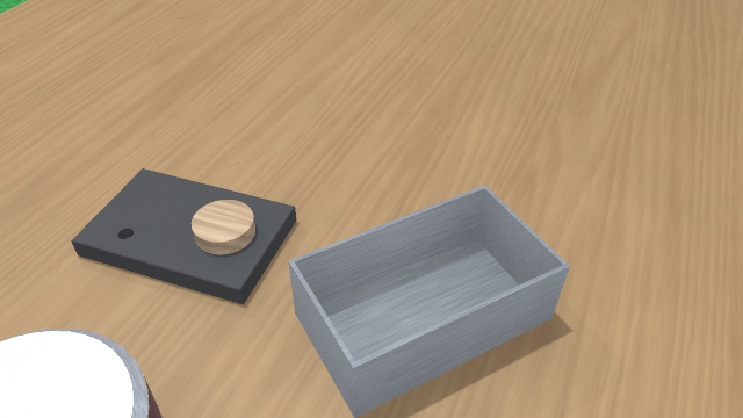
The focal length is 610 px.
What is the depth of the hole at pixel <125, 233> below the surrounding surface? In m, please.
about 0.005 m
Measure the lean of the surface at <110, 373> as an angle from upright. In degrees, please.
about 90 deg
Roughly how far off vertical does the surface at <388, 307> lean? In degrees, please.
about 90 deg
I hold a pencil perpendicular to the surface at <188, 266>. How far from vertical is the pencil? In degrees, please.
about 1 deg
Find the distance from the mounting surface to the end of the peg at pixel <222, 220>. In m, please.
about 0.009 m
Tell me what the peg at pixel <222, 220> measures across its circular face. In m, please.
about 0.030 m
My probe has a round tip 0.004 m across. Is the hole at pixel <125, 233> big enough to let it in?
yes
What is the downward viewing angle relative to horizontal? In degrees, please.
about 43 deg
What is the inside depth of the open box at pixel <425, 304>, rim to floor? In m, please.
about 0.034 m
